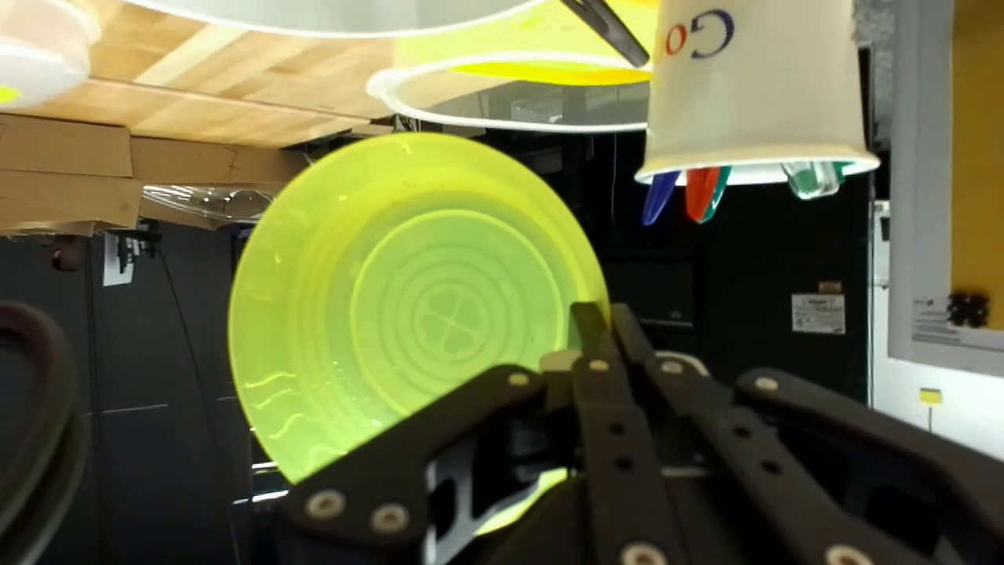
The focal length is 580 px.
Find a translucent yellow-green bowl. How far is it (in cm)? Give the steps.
Position in the image: (416, 269)
Edge pixels: (230, 357), (559, 200)
Span in pixels = sqrt((559 - 230)^2 + (357 - 200)^2) = 365 px
Real span ≈ 11.8 cm
Depth = focal length * real span / span in pixels = 580 * 11.8 / 365 = 18.8 cm
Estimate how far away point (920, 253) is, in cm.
101.9
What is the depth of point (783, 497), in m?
0.080
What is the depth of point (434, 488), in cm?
9.5
